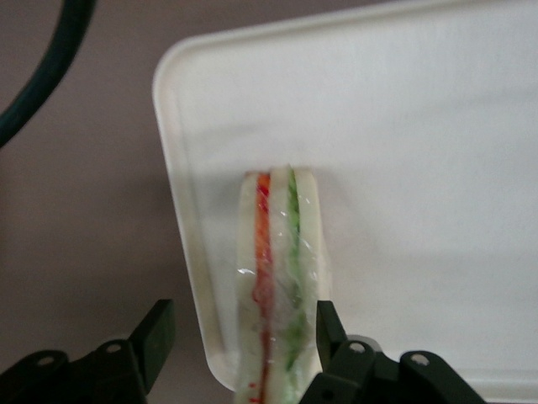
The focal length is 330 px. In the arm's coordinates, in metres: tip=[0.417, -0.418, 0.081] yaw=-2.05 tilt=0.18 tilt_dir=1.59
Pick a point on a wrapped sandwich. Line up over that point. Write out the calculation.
Wrapped sandwich: at (280, 277)
Where the gripper would land: (249, 305)
Error right in the image ≈ 0.016 m
Error up in the image ≈ 0.015 m
Image right, in the arm's axes = (cos(yaw), sin(yaw)) = (cos(-2.05), sin(-2.05)) = (-0.461, -0.887)
Image up, in the arm's axes = (-sin(yaw), cos(yaw)) = (0.887, -0.461)
Move = error right × image right + error up × image up = 0.016 × (-0.461, -0.887) + 0.015 × (0.887, -0.461) = (0.006, -0.021) m
New position = tip + move = (0.417, -0.418) + (0.006, -0.021) = (0.423, -0.439) m
Distance to move = √(0.006² + (-0.021)²) = 0.022 m
Lined up before moving (within 0.02 m)? 0.022 ≥ 0.02, so no
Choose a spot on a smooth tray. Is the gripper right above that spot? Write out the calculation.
Smooth tray: at (420, 126)
Where the gripper would land: (249, 305)
Error right in the image ≈ 0.095 m
Error up in the image ≈ 0.089 m
Image right, in the arm's axes = (cos(yaw), sin(yaw)) = (cos(-2.05), sin(-2.05)) = (-0.461, -0.887)
Image up, in the arm's axes = (-sin(yaw), cos(yaw)) = (0.887, -0.461)
Move = error right × image right + error up × image up = 0.095 × (-0.461, -0.887) + 0.089 × (0.887, -0.461) = (0.035, -0.125) m
New position = tip + move = (0.417, -0.418) + (0.035, -0.125) = (0.452, -0.543) m
Distance to move = √(0.035² + (-0.125)²) = 0.130 m
Lined up (within 0.02 m)? 0.130 ≥ 0.02, so no
